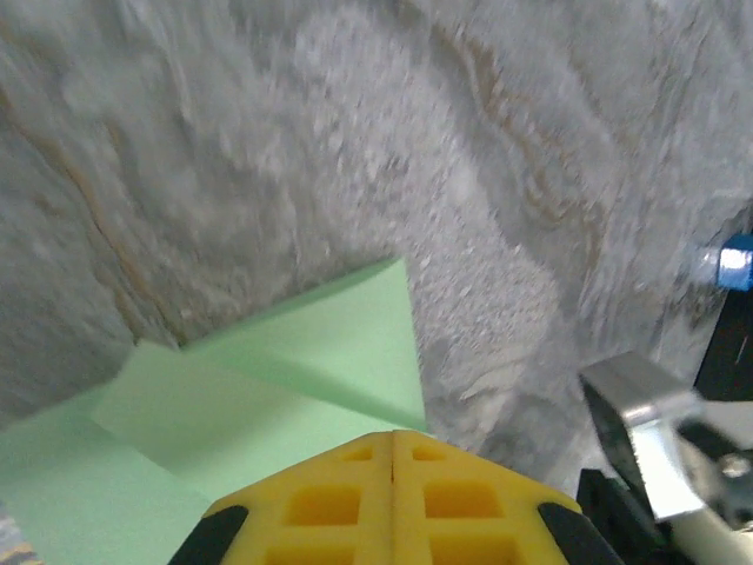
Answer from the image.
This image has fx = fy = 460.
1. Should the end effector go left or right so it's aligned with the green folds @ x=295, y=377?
left
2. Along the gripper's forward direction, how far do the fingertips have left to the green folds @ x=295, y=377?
2.2 cm
